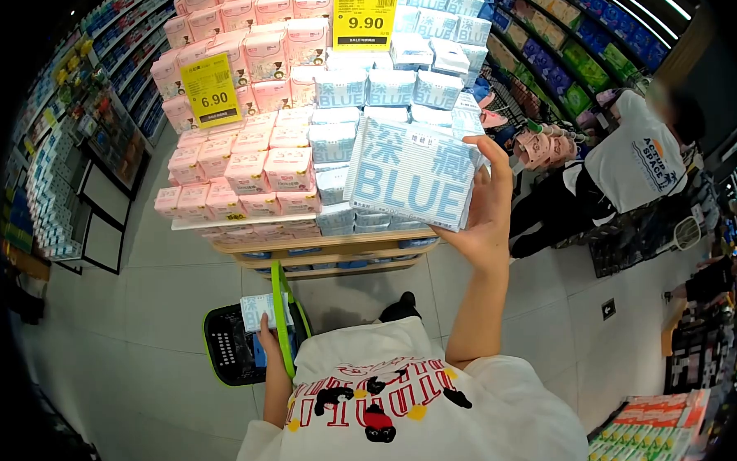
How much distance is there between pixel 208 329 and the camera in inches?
37.52

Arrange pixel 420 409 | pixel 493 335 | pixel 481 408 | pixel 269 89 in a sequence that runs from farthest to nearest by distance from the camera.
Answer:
pixel 269 89, pixel 493 335, pixel 420 409, pixel 481 408

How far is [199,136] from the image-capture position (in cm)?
55.1

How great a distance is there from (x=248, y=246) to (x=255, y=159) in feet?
1.564

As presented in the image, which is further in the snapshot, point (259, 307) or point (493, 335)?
point (259, 307)

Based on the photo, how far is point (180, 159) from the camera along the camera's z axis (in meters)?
0.514

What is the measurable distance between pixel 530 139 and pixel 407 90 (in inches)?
30.50

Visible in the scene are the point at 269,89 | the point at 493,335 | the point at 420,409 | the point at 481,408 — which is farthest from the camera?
the point at 269,89

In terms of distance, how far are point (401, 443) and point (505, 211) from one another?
0.258 meters

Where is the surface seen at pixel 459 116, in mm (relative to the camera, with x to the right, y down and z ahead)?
(256, -330, 639)

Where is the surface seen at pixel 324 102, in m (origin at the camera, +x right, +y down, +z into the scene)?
(-0.111, -0.306, 0.546)

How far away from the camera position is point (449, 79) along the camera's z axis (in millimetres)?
533

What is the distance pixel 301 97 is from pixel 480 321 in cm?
63.8

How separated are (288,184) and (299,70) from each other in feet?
0.979

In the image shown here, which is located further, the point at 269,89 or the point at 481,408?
the point at 269,89

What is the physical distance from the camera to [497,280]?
28.0cm

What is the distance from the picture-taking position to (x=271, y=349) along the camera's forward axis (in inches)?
20.74

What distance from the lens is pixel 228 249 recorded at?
0.876 meters

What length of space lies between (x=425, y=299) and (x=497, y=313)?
1.182 metres

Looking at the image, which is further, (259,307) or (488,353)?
(259,307)

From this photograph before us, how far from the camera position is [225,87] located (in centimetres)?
47.3

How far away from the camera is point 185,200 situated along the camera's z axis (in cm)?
56.4

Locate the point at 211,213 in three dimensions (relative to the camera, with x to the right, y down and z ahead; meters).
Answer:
(-0.431, -0.047, 0.596)
